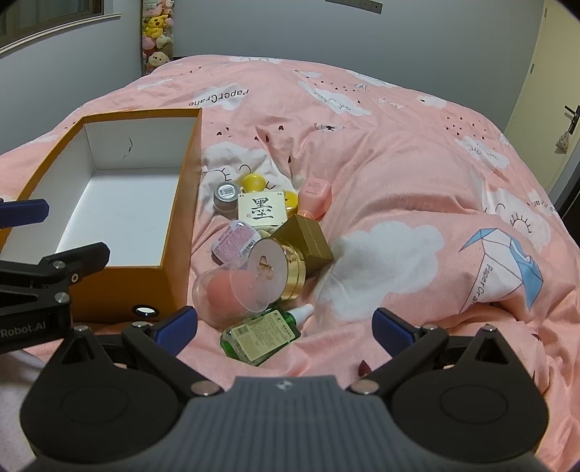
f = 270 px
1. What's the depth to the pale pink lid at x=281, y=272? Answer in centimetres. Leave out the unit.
27.9
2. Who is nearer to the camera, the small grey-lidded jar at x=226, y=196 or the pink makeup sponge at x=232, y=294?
pink makeup sponge
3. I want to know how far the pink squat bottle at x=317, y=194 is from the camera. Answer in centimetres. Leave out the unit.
38.7
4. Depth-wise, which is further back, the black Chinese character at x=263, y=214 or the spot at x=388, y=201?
black Chinese character at x=263, y=214
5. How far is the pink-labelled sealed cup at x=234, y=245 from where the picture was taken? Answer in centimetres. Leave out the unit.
33.0
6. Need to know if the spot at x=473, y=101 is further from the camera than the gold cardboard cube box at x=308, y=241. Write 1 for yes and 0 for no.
1
